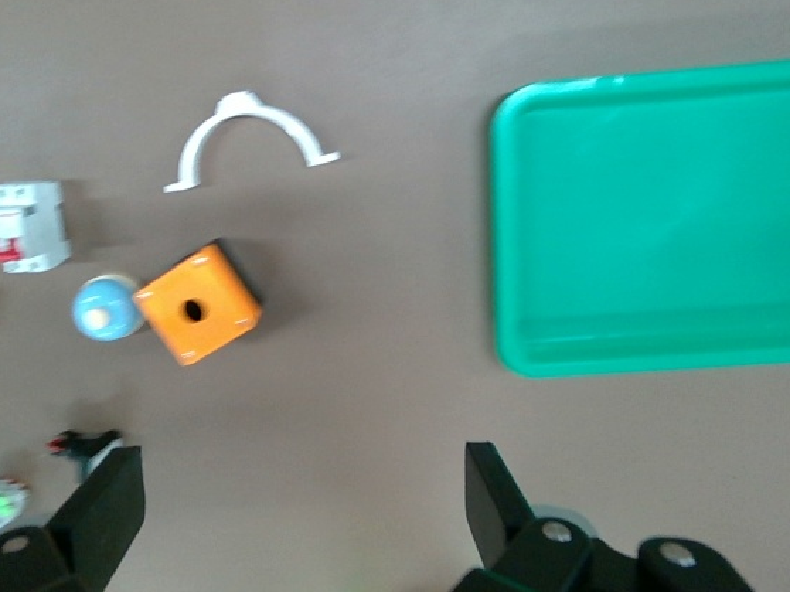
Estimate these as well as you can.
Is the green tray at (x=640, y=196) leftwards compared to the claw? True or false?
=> False.
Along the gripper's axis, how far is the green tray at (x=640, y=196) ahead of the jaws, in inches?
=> Looks like 13.1 in.
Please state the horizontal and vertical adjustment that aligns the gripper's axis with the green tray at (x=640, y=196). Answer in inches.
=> Shift 11.1 in right and 2.9 in up.
